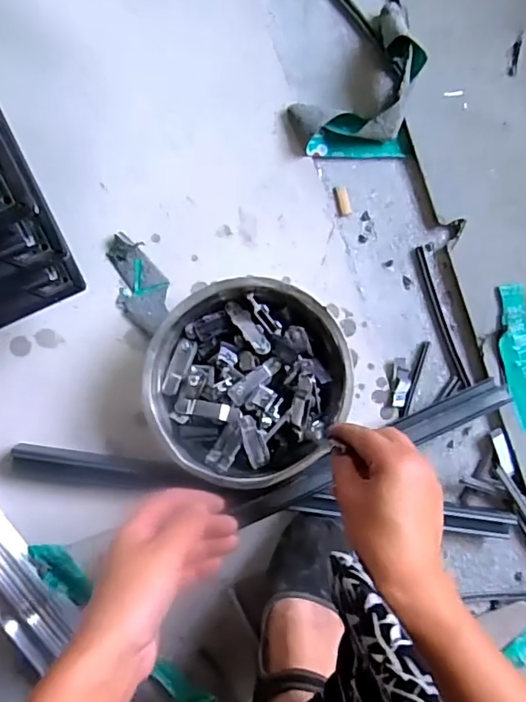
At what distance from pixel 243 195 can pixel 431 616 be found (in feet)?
1.291

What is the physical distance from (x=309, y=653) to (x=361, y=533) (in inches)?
6.41

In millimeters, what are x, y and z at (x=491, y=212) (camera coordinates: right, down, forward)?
(233, -141, 558)

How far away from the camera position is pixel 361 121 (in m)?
0.534

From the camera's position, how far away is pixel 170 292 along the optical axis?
52.8 cm

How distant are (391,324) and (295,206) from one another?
0.154 meters

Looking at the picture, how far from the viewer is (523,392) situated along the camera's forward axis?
0.562 m

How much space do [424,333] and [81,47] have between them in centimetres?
42.6

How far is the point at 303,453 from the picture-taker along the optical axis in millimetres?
493

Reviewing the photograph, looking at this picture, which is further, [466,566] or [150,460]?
[466,566]

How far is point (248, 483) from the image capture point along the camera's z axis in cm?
48.4

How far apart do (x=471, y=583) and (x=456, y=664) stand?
0.876ft

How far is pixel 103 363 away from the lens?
520 millimetres

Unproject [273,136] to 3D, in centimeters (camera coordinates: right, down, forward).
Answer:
(1.0, -21.0, 53.8)

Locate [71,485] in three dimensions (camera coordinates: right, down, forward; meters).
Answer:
(-0.179, 0.125, 0.513)

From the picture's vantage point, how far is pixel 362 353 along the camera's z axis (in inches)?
21.87

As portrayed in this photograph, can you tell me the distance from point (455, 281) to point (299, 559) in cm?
31.5

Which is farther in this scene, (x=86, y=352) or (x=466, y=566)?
(x=466, y=566)

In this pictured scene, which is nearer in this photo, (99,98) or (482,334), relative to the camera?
(99,98)

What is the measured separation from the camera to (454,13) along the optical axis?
554mm

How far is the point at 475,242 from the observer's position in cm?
55.9
